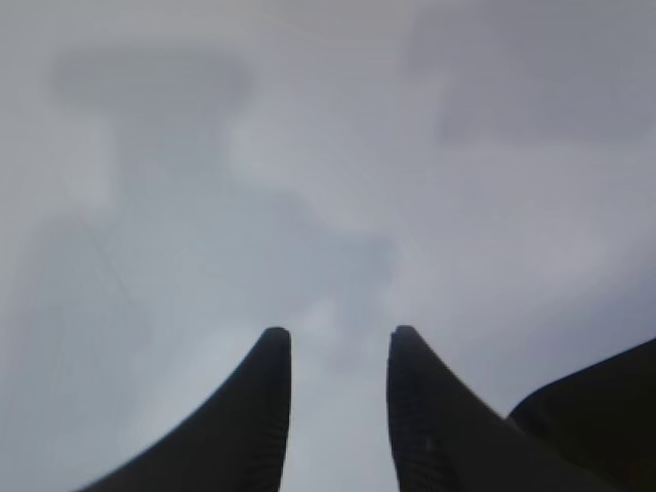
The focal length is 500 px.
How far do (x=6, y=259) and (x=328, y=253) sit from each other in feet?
0.548

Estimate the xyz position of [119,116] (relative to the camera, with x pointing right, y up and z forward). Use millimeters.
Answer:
(-102, 55, 247)

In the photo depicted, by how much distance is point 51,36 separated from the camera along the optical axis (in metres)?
0.248

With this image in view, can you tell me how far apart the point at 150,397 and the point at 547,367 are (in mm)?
193

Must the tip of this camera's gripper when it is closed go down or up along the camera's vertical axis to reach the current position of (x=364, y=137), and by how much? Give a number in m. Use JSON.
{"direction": "up", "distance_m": 0.077}

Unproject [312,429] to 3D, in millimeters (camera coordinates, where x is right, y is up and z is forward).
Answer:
(-8, -98, 248)

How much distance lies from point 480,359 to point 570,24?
5.97 inches

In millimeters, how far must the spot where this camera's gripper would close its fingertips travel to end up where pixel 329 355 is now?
126

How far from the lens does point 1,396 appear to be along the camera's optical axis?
0.269m

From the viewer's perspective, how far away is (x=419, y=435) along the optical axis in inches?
3.42

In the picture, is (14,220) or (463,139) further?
(14,220)

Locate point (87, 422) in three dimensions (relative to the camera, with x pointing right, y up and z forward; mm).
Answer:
(-125, -100, 264)

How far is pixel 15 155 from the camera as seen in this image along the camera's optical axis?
0.256 metres

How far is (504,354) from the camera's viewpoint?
0.761ft

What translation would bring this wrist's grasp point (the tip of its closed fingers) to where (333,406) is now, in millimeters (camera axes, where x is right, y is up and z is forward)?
(0, -51, 125)

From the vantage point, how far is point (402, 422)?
10.1 cm

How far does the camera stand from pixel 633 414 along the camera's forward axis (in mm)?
226

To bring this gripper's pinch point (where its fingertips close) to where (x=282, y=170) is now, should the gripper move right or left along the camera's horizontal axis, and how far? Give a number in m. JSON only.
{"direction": "left", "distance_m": 0.025}

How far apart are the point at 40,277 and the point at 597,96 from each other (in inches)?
10.91

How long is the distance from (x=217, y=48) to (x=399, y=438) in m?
0.195

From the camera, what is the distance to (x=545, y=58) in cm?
21.8

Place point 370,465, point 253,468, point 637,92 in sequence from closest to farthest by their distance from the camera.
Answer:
point 253,468 < point 637,92 < point 370,465

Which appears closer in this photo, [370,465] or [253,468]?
[253,468]

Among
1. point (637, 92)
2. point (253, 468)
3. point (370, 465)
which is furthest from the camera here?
point (370, 465)

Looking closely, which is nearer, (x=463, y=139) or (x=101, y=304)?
(x=463, y=139)

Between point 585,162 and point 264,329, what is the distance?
6.47 inches

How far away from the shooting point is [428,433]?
8.0 cm
